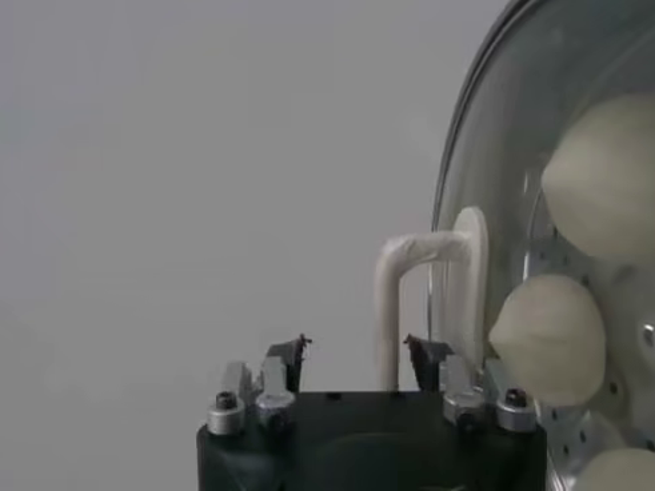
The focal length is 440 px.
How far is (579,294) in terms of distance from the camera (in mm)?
245

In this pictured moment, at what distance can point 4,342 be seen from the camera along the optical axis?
1.665 feet

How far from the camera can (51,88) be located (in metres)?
0.537

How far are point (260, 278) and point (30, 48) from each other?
39.8 cm

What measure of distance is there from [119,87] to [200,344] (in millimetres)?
330

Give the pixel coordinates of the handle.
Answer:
(390, 300)

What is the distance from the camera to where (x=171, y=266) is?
521mm

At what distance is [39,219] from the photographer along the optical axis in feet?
1.708

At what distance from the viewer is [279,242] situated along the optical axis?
532 millimetres

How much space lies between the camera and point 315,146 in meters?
0.544

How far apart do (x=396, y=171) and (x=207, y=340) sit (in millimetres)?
306

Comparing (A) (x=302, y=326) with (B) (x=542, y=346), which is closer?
(B) (x=542, y=346)

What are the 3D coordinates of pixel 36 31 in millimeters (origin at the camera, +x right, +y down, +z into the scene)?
(-357, -263, 546)

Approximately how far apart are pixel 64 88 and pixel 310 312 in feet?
1.321

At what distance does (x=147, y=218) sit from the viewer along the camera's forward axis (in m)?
0.528

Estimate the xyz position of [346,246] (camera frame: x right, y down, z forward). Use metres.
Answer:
(0.023, 0.001, 0.536)
